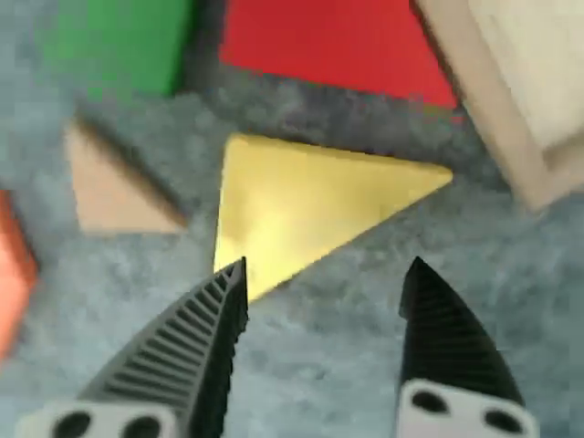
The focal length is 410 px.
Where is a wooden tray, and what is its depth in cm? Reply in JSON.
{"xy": [493, 118], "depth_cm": 11.9}
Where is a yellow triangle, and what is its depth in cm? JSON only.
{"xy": [310, 205], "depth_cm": 13.4}
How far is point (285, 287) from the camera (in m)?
0.153
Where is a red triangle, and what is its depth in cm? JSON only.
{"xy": [338, 46], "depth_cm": 11.3}
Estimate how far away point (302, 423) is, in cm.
18.1
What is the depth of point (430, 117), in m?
0.129
